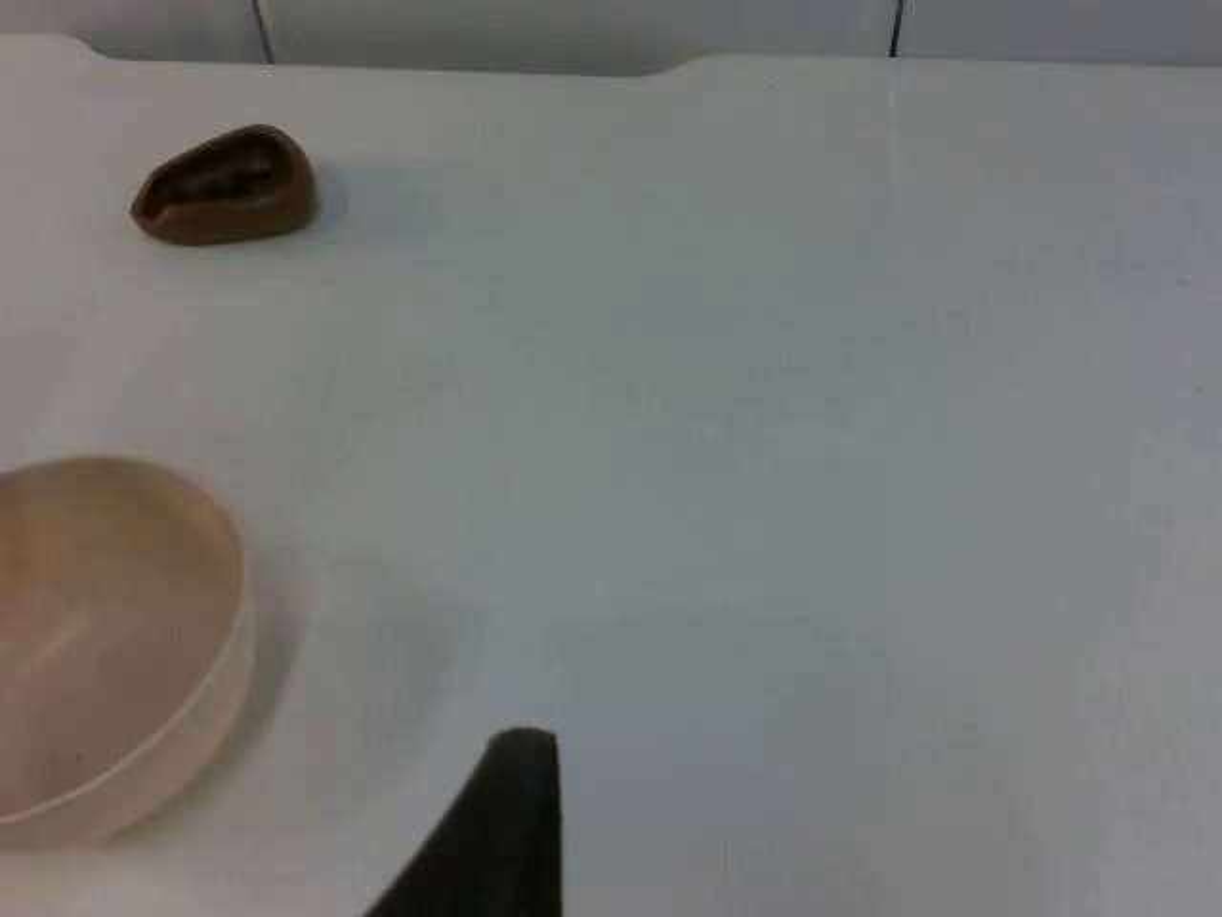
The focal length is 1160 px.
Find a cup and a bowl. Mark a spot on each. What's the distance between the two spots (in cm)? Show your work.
Cup: pixel (224, 186), depth: about 61.2 cm
Bowl: pixel (107, 640), depth: about 45.9 cm
Difference in the image plane: about 21.8 cm
Depth difference = 61.2 - 45.9 = 15.3 cm
Total distance = sqrt(difference in the image plane^2 + depth difference^2) = sqrt(21.8^2 + 15.3^2) = 26.6 cm
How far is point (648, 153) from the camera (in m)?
0.667
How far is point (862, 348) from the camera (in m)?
0.556
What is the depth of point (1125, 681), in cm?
43.4
